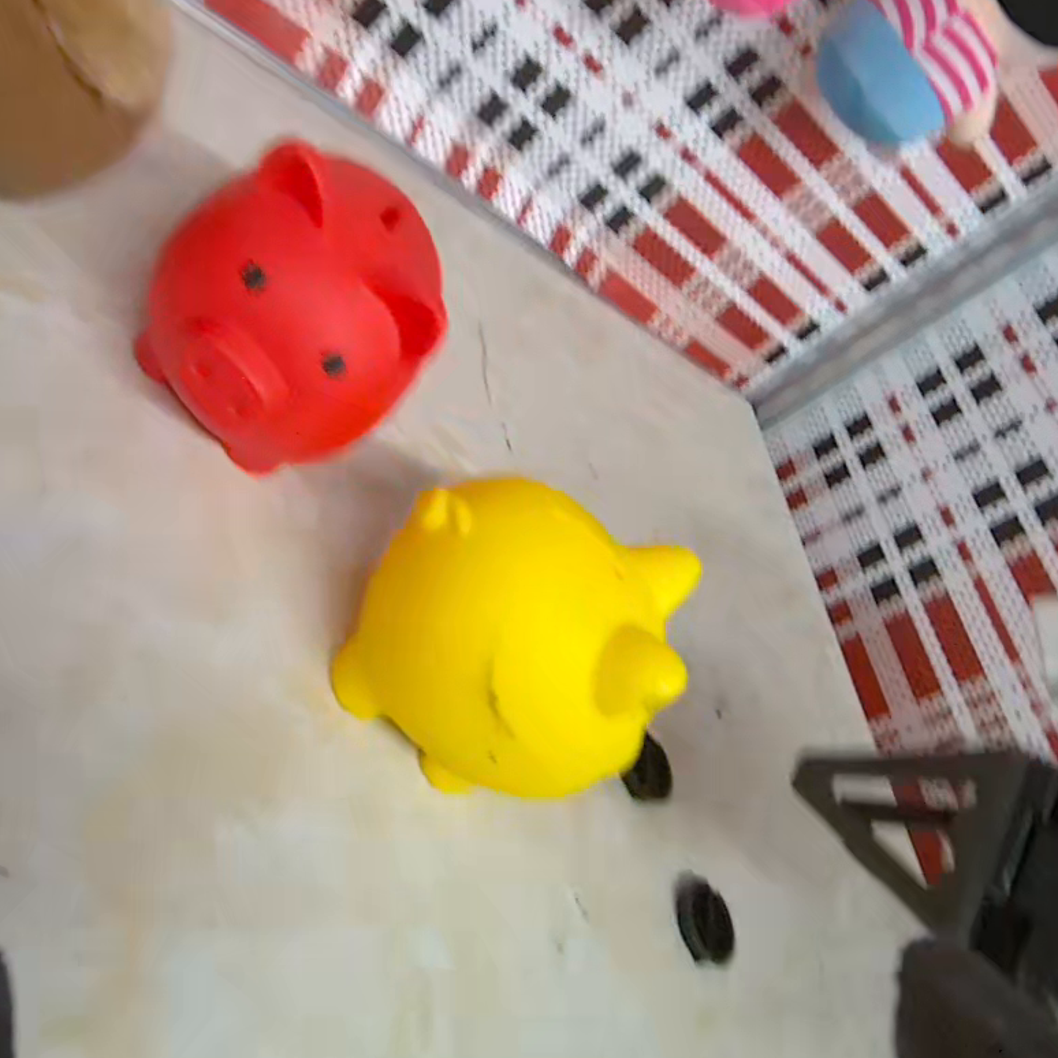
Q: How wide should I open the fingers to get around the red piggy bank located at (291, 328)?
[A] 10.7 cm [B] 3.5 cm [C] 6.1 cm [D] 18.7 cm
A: A
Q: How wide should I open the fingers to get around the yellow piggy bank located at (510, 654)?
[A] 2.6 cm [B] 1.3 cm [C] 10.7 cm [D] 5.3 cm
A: C
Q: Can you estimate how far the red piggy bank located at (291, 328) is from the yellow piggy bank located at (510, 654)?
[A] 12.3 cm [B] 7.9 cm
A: A
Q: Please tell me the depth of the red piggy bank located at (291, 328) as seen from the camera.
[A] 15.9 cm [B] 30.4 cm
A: B
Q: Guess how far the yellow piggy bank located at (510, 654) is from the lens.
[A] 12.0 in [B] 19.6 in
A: A
